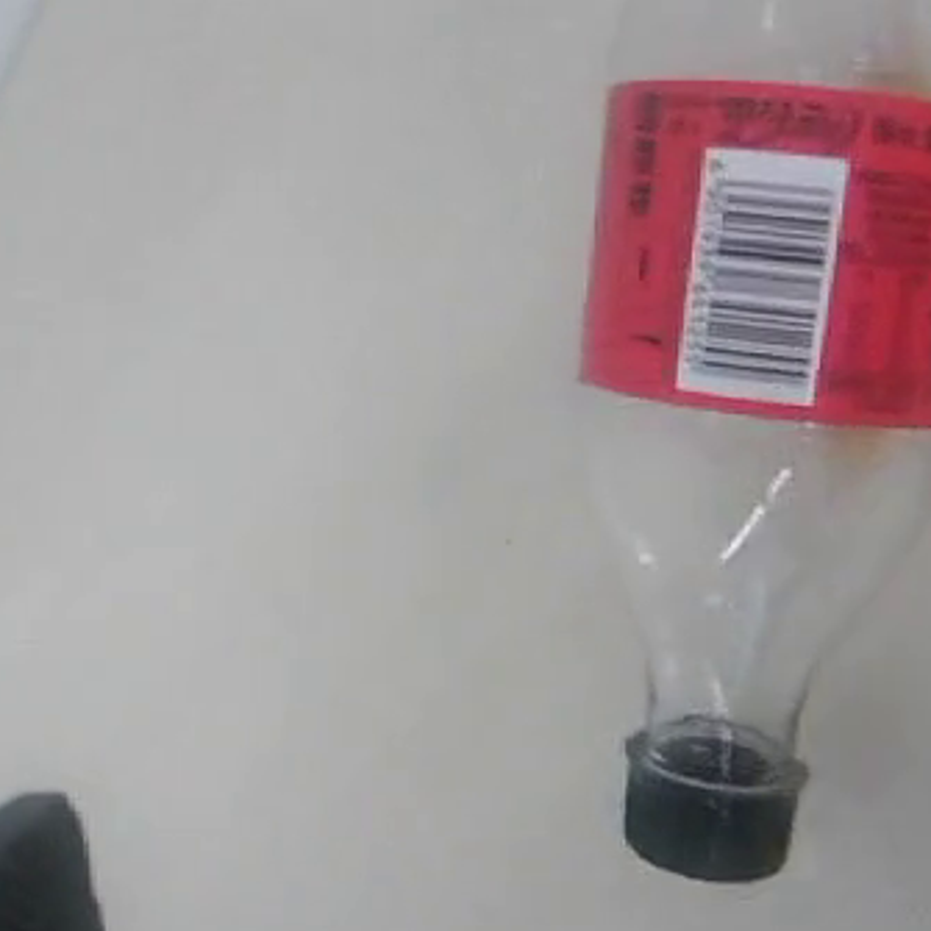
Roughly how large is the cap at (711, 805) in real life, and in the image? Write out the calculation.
Actual size ≈ 2.9 cm
Edges: (626, 805), (796, 805)
Size in the image = 796 − 626 = 170 px
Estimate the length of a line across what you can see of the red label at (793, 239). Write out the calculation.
Actual size ≈ 4.5 cm
Edges: (773, 414), (812, 86)
Size in the image = √((812 − 773)² + (414 − 86)²) = 330 px
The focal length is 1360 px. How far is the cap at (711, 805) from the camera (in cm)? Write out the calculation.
Distance = focal length × actual size / size in the image = 1360 × 2.9 / 170 = 23.2 cm
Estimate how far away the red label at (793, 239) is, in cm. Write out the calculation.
Distance = focal length × actual size / size in the image = 1360 × 4.5 / 330 = 18.5 cm
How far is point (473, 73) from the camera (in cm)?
31.3
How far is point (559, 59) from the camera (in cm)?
29.6
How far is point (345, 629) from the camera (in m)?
0.358
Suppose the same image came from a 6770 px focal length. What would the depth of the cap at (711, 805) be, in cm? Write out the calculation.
Distance = focal length × actual size / size in the image = 6770 × 2.9 / 170 = 115.5 cm
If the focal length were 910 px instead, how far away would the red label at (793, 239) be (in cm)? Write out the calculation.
Distance = focal length × actual size / size in the image = 910 × 4.5 / 330 = 12.4 cm
